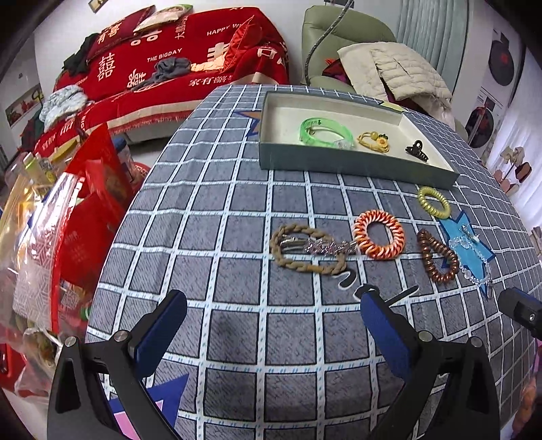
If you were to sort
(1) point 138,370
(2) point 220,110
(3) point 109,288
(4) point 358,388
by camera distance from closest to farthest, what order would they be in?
1. (1) point 138,370
2. (4) point 358,388
3. (3) point 109,288
4. (2) point 220,110

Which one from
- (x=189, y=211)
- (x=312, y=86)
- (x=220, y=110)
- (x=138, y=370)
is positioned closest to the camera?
(x=138, y=370)

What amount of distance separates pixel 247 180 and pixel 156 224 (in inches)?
4.69

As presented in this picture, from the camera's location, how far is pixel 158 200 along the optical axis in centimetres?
22.6

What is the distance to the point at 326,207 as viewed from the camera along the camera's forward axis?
0.23 m

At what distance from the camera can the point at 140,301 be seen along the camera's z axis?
0.511 ft

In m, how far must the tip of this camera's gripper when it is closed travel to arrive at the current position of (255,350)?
0.06

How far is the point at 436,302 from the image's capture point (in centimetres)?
16.0

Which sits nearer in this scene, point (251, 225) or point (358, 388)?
point (358, 388)

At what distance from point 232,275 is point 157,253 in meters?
0.08

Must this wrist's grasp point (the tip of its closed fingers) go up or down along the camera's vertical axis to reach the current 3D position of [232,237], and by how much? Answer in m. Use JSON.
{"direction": "up", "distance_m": 0.029}

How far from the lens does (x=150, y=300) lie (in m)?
0.16

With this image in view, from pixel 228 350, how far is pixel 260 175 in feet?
0.65

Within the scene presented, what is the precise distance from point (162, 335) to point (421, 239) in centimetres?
25.6

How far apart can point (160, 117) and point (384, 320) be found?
4.312 ft

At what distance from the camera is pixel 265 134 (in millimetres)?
307

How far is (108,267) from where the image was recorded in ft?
0.56

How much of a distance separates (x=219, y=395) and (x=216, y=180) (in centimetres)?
23.0

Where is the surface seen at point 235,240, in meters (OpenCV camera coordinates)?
(-0.036, 0.009, 0.198)

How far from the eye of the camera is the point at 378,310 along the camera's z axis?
0.284 feet

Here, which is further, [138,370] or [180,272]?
[180,272]

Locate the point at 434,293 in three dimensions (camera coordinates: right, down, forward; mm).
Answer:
(171, 65, 166)

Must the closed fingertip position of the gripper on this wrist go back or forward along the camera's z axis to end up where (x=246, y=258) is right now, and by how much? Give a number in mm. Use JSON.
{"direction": "forward", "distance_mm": 57}

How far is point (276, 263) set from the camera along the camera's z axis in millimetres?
186

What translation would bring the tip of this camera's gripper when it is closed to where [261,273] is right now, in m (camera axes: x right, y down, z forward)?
(-0.010, 0.002, 0.049)

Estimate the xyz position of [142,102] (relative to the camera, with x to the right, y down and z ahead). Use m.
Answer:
(-0.772, -0.762, 0.874)

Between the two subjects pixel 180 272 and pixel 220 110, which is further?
pixel 220 110
